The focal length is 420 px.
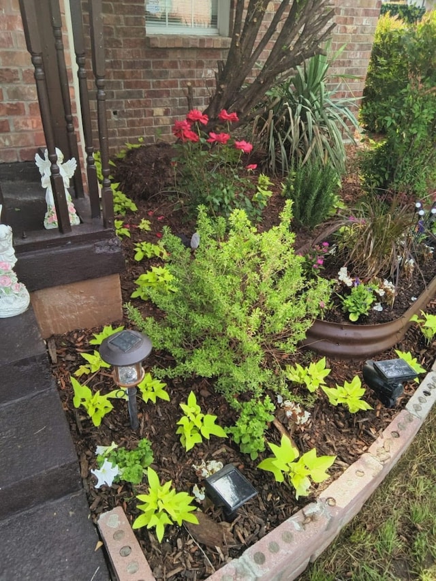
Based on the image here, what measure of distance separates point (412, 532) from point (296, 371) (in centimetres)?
79

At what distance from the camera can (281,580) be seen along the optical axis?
4.76 ft

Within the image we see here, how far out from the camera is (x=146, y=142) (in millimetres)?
4566

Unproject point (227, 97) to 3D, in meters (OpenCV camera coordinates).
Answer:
(0.08, -1.67, 3.63)

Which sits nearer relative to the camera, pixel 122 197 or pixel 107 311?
pixel 107 311

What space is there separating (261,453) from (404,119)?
2.89 m

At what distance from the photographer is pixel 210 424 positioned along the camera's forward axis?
1.68 metres

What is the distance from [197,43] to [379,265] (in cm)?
317

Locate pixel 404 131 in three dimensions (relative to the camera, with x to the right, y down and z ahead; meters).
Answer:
(1.48, -1.27, 3.35)

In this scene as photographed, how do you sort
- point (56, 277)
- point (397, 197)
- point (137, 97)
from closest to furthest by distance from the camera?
point (56, 277) < point (397, 197) < point (137, 97)

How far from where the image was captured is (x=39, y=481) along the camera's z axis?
141cm

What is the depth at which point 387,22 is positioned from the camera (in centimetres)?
803

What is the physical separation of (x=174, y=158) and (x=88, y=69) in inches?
63.4

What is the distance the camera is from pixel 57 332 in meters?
2.13

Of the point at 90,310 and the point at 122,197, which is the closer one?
the point at 90,310

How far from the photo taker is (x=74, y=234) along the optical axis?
1.92 metres

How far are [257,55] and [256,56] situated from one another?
2 centimetres

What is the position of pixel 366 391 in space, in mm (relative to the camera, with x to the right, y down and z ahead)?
(747, 510, 2113)

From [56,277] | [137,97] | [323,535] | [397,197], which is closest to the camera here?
[323,535]

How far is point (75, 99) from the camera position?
258cm

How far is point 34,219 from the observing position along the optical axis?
2131mm

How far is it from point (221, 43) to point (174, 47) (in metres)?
0.53

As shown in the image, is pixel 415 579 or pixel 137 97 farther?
pixel 137 97
